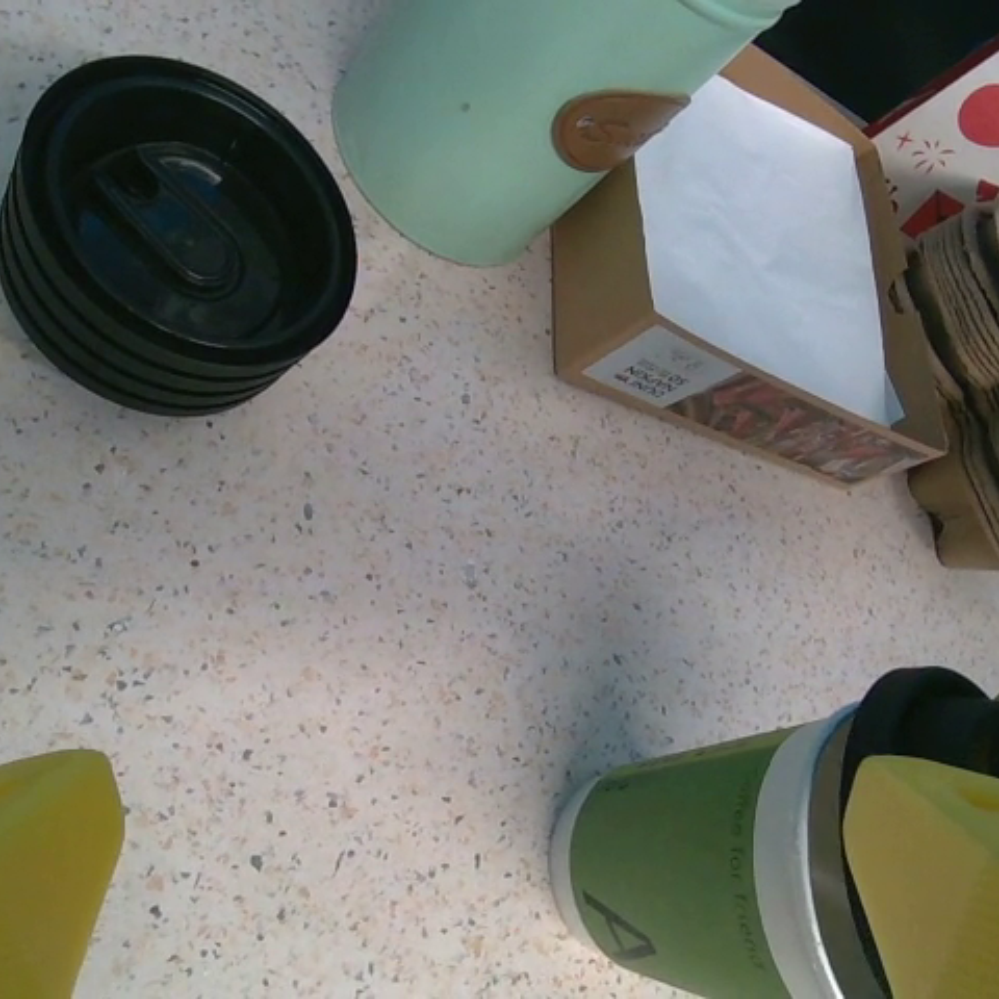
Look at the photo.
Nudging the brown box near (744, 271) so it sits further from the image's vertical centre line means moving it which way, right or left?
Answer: right
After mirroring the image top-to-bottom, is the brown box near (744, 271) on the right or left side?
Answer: right
